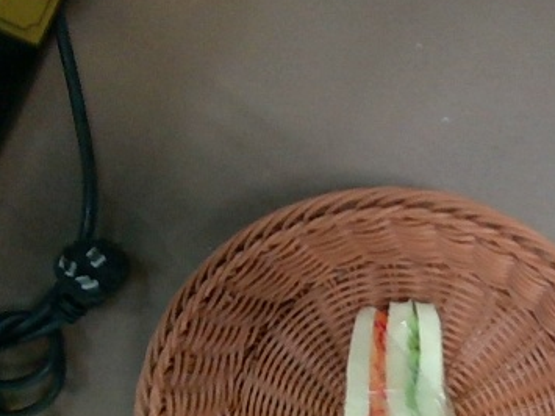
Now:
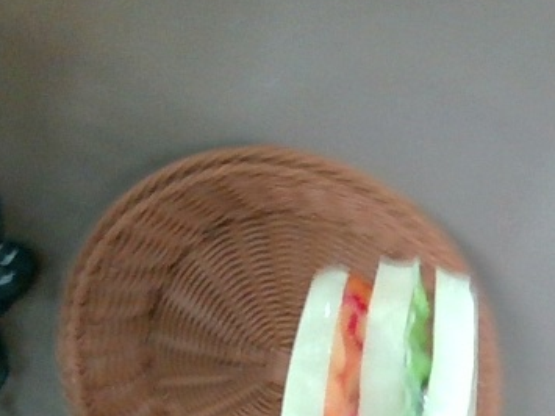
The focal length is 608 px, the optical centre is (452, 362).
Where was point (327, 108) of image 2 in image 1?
[503, 158]
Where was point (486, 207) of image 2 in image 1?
out of view
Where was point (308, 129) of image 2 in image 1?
[477, 176]
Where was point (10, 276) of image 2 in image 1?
[97, 280]
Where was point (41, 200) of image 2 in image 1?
[147, 201]
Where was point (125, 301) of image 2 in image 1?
[227, 334]
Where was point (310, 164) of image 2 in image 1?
[493, 223]
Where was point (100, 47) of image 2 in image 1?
[257, 45]
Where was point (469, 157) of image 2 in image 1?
out of view
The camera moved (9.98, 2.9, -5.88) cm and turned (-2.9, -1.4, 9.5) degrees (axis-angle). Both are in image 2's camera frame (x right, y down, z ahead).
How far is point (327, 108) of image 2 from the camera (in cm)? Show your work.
In image 1: (503, 158)
Lens distortion: small
Corrected for the turn = (503, 158) rotated by (2.9, 1.4, -9.5) degrees = (481, 116)
Disparity in x = 481 - 327 = 154 px
Pixels from centre = 481 - 452 = 29 px
Depth = (focal length · move right - pixels from centre · move ahead) / disparity = (608 · 9.98 - 29 · (-5.88)) / 154 = (6067.84 - (-170.52)) / 154 = 6238.36 / 154 = 40.5 cm
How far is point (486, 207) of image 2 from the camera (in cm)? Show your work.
In image 1: out of view, so can't triangulate
Depth ≈ 41.0 cm
